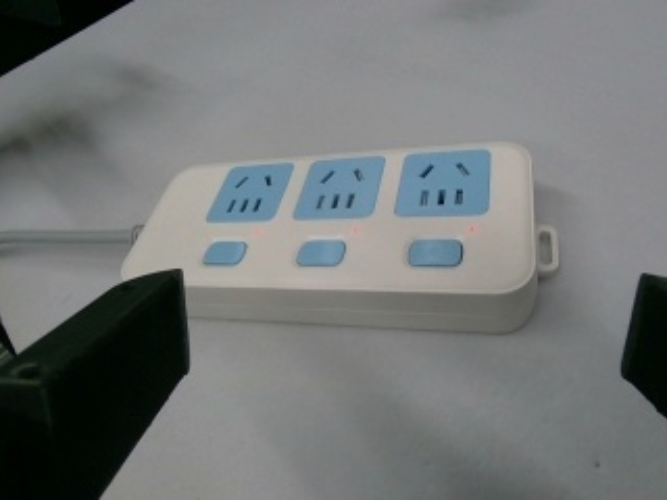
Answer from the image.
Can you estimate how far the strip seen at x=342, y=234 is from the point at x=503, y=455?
3.6 in
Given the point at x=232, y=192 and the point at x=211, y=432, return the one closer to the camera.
The point at x=211, y=432
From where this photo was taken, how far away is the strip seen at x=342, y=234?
6.7 in
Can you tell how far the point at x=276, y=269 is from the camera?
6.7 in
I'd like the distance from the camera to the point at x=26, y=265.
10.7 in
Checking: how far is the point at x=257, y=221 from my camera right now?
7.5 in
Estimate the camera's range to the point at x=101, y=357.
2.7 in
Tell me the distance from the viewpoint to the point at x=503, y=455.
5.3 in
